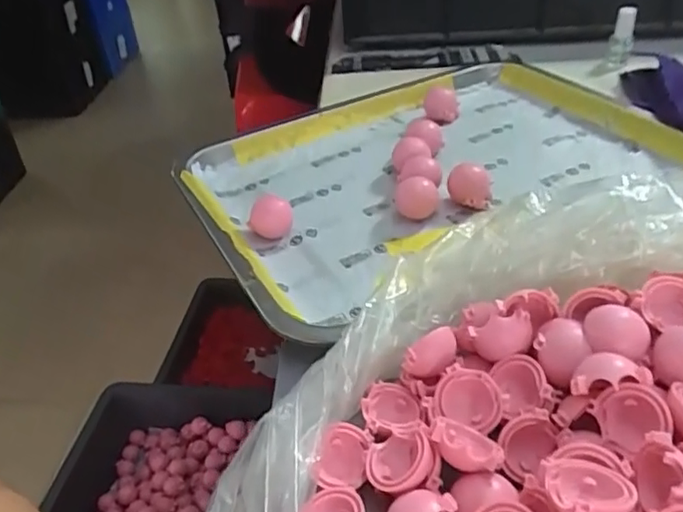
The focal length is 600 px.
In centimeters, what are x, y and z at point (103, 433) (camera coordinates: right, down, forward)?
(-40.4, 30.0, 102.5)

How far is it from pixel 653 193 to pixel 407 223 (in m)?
0.154

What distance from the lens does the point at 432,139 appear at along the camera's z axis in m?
0.482

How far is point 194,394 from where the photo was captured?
1.006 meters

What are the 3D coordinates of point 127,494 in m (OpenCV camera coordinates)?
(-0.328, 0.367, 0.930)

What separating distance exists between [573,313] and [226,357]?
3.635 ft

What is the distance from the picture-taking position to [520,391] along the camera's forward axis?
0.932 feet

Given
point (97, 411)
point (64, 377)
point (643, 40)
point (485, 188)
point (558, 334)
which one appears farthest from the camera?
point (64, 377)

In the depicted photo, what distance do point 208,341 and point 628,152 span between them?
3.381 ft

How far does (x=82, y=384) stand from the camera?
82.14 inches

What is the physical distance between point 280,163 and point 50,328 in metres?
1.920

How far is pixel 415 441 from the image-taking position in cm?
25.9

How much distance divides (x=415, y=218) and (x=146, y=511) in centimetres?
70.1

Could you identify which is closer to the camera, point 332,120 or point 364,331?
point 364,331

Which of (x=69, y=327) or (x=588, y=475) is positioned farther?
(x=69, y=327)

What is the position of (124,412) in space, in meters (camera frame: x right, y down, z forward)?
(-0.367, 0.263, 1.020)

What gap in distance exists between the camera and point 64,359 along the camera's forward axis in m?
2.098

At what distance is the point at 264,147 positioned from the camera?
1.678ft

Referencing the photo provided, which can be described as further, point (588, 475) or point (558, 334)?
point (558, 334)

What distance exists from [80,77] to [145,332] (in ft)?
3.105

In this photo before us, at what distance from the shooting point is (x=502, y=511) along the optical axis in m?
0.227

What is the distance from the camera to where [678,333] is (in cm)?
26.5

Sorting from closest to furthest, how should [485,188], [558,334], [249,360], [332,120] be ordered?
[558,334]
[485,188]
[332,120]
[249,360]
